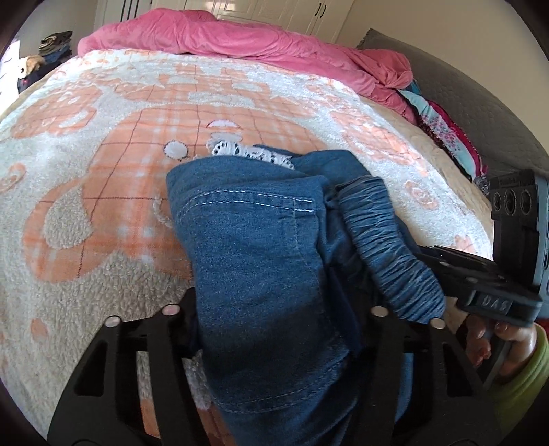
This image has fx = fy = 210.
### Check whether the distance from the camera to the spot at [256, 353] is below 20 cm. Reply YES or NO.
YES.

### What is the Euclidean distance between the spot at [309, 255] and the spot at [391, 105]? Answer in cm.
About 113.8 cm.

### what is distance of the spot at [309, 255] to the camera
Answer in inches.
About 4.0 in.

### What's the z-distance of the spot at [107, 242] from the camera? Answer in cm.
About 10.4 cm.

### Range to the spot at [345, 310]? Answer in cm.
About 8.0 cm.

